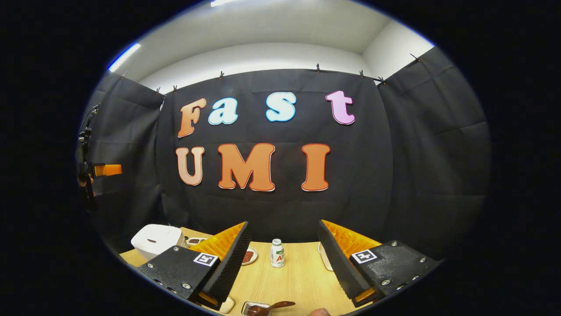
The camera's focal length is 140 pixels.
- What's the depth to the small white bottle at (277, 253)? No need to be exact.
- 45 cm
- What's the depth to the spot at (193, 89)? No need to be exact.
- 86 cm
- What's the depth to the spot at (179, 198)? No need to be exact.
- 90 cm
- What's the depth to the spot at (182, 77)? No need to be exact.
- 86 cm
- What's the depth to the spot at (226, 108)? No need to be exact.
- 84 cm
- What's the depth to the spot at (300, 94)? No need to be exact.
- 81 cm
